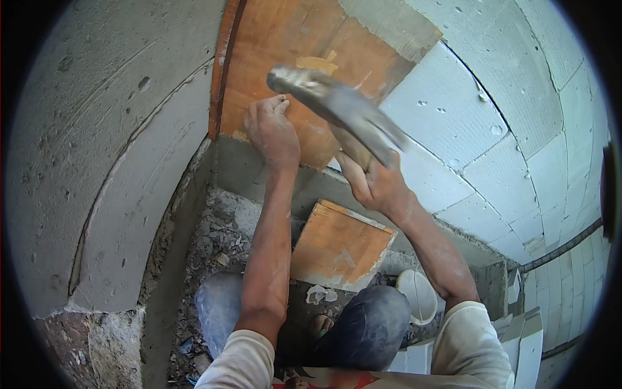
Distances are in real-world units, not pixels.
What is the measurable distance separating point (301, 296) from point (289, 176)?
0.52 meters

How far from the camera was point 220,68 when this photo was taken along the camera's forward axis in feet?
0.87

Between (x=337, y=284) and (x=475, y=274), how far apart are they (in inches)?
53.48

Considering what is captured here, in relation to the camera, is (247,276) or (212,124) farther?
(212,124)

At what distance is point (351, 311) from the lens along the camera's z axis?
0.32 m

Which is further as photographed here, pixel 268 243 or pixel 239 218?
pixel 239 218

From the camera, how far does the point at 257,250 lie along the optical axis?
297 mm

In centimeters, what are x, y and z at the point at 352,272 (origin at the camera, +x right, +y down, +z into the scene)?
(15.6, 30.4, 71.6)

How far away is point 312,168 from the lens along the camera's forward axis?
0.52m

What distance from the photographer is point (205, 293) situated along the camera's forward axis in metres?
0.29

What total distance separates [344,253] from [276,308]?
45.0 centimetres

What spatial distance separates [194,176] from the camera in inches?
15.82

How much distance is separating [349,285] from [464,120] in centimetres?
69.2

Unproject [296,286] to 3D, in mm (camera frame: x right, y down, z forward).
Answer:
(-55, 338, 669)

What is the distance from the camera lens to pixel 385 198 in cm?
25.5

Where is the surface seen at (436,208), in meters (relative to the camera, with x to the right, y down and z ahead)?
(0.430, 0.053, 0.592)

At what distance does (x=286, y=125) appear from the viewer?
1.049ft

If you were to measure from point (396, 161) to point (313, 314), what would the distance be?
633 millimetres

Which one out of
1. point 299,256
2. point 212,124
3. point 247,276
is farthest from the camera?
point 299,256

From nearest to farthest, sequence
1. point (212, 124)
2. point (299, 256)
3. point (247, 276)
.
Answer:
point (247, 276)
point (212, 124)
point (299, 256)

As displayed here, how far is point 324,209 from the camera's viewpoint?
0.64 m

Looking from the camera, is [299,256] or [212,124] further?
[299,256]

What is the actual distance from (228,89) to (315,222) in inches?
18.13
